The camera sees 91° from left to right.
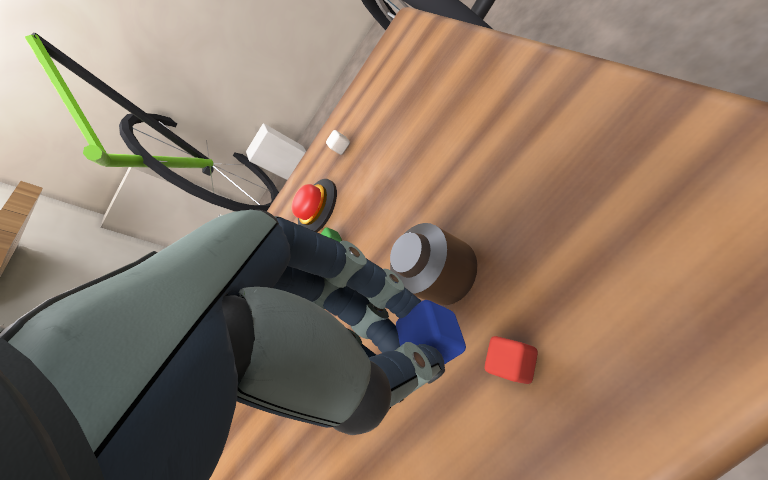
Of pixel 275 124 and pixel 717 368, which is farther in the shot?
pixel 275 124

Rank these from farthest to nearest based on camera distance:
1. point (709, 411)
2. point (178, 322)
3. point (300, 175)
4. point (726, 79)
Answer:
point (726, 79), point (300, 175), point (709, 411), point (178, 322)

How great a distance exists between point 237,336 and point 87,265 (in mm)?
2492

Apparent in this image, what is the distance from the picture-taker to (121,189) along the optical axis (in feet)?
7.315

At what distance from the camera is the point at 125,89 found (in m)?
2.088

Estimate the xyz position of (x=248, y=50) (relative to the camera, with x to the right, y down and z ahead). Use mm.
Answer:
(-791, -1107, 2214)

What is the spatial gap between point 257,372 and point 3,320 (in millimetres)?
2138

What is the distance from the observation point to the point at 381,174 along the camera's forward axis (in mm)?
364

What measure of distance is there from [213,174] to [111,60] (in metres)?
0.799

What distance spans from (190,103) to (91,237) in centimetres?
96.6

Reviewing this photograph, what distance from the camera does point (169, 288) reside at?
0.069 m

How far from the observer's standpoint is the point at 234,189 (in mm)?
2659

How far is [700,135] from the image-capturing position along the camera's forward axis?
0.605 feet

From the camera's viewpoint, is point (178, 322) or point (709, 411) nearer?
point (178, 322)

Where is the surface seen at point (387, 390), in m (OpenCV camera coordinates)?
(0.001, 0.039, 0.098)

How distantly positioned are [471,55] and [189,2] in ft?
7.425

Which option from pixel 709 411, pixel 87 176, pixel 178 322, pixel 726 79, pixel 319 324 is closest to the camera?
pixel 178 322

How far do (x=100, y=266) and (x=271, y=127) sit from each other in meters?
1.279

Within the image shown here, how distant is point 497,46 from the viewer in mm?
308

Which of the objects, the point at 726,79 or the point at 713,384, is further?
the point at 726,79

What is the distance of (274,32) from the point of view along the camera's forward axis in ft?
7.266

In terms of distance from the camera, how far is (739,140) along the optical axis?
0.567 ft

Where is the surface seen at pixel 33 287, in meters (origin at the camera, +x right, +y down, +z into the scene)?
(-1.604, 0.217, 1.735)
